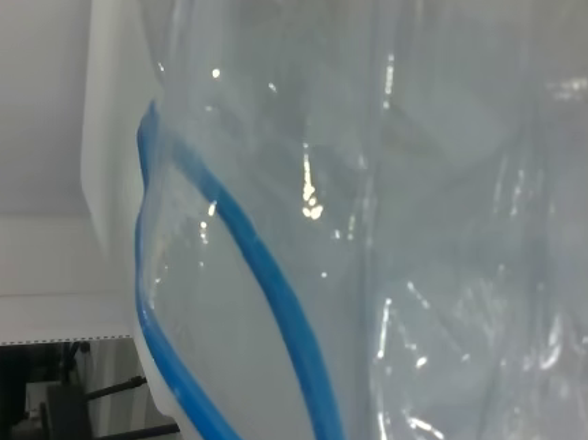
[request] How far is the spot at pixel <93, 180> from me, looking through this camera? Answer in a sentence.
[reply] The camera is 2.6 feet from the spot at pixel <93, 180>.
[request] What distance is the spot at pixel <12, 258> from the camera at? Answer in a sentence.
[reply] Its depth is about 5.1 feet.
[request] What depth would a depth sensor at the camera report for the spot at pixel <66, 247>? Answer in a sentence.
[reply] It's about 5.1 feet away.
[request] From this vantage point, how far off is the spot at pixel <2, 281>? Answer in a sentence.
[reply] The spot at pixel <2, 281> sits about 5.2 feet away.
[request] Camera-to-spot at pixel <86, 301> range? Tell me briefly.
[reply] About 5.3 feet from the camera.
[request] What distance separates the spot at pixel <3, 228> from the spot at pixel <86, 301>? Tell me briefly.
[reply] ~0.7 feet
